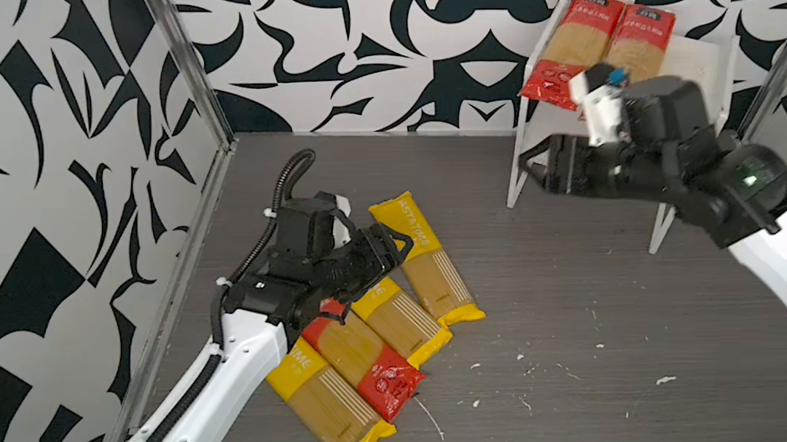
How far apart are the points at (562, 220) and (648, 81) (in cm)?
61.3
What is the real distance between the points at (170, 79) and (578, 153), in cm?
88.2
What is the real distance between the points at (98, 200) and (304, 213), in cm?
46.6
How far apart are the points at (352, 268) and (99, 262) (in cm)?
46.2
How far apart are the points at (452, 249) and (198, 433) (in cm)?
63.4
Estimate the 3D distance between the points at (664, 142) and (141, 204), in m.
0.88
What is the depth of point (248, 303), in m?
0.56
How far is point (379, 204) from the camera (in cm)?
109.0
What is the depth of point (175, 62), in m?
1.10
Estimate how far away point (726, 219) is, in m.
0.47
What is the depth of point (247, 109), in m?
1.21
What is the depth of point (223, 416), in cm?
48.5
